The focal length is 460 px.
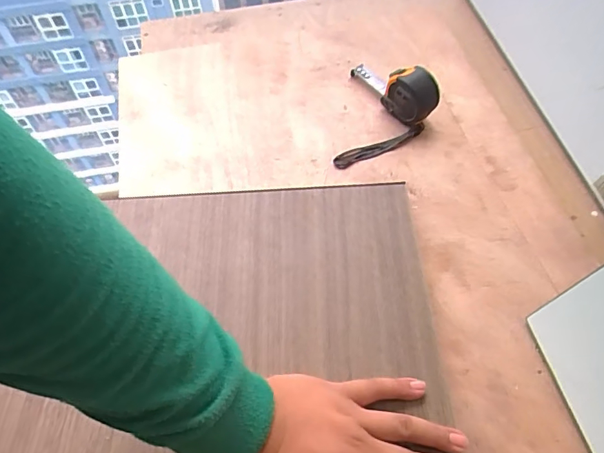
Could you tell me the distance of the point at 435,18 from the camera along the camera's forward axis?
668 millimetres

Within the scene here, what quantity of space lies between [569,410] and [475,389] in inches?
2.85

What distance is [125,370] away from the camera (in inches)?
9.13

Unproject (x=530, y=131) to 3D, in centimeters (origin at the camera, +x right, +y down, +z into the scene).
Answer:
(27.3, -11.4, 55.3)

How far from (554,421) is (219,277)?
0.303 metres

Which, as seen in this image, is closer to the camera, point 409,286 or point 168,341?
point 168,341

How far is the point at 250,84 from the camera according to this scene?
60.6 centimetres

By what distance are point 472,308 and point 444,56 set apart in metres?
0.355

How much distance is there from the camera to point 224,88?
1.983 feet

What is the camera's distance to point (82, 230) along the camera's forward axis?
0.203 m

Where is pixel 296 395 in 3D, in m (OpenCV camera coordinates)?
(-0.004, 0.122, 0.332)

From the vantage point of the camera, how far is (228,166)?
52.5 centimetres

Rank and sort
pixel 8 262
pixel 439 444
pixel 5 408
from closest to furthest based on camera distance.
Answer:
1. pixel 8 262
2. pixel 439 444
3. pixel 5 408

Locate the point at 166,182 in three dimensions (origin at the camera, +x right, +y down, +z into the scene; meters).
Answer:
(-0.151, -0.049, 0.517)

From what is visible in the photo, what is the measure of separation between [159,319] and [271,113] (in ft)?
1.245

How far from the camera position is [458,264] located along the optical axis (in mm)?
448

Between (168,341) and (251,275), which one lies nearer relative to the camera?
(168,341)

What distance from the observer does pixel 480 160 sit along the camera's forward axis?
0.517m

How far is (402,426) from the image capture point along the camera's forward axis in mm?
327

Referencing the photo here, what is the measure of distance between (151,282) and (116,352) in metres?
0.038

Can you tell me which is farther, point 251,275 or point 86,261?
point 251,275

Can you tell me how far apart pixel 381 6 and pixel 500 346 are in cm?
53.2

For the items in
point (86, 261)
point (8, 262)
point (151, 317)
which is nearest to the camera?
point (8, 262)
